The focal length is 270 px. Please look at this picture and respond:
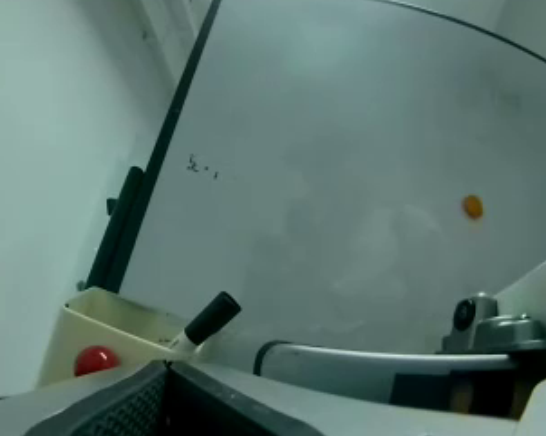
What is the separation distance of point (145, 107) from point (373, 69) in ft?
7.860

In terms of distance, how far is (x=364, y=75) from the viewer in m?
0.464

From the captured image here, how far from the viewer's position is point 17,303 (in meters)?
1.114

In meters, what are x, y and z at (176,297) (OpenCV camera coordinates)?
(-0.102, 0.089, 0.281)

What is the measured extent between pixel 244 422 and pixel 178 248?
0.851 ft

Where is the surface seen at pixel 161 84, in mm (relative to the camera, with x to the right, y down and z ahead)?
(-1060, -1425, 2522)

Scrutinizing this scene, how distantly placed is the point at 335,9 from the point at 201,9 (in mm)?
2319

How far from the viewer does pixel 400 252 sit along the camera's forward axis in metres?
0.340

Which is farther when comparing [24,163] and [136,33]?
[136,33]

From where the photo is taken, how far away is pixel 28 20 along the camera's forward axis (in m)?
0.937

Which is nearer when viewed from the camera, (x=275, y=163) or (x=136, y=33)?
(x=275, y=163)

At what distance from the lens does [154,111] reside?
2.445 meters

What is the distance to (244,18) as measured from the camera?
51.4cm

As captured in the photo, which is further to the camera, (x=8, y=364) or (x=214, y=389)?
(x=8, y=364)

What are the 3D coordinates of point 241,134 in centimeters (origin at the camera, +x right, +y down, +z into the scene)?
(-4.0, -11.6, 37.9)

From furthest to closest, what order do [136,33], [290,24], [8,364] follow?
[136,33]
[8,364]
[290,24]

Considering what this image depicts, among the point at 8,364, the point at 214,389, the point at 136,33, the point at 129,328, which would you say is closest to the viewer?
the point at 214,389

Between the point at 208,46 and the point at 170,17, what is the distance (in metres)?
2.276

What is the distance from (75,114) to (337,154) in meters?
1.857

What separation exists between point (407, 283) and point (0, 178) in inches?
67.35

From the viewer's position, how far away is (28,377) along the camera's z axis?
47.06 inches

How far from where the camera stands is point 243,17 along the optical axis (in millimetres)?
518

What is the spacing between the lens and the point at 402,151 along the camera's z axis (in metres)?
0.403
